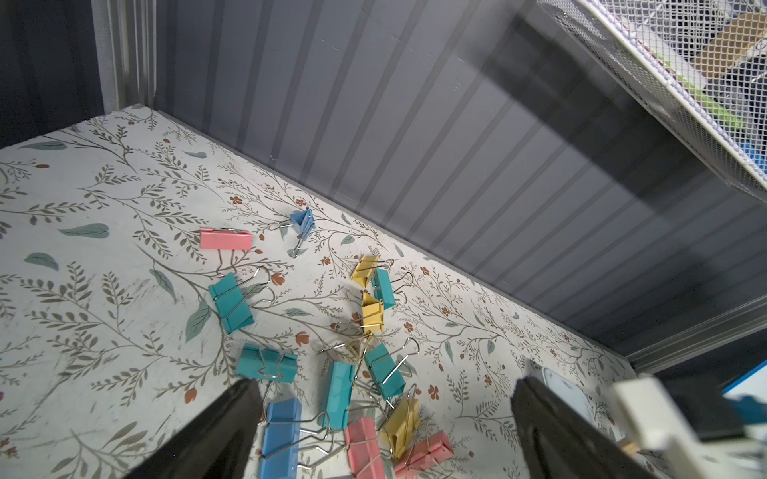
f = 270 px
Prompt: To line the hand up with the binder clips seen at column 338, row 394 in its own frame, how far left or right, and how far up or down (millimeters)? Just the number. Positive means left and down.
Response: +42, +150

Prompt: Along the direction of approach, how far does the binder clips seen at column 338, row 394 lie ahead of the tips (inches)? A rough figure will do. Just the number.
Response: 4

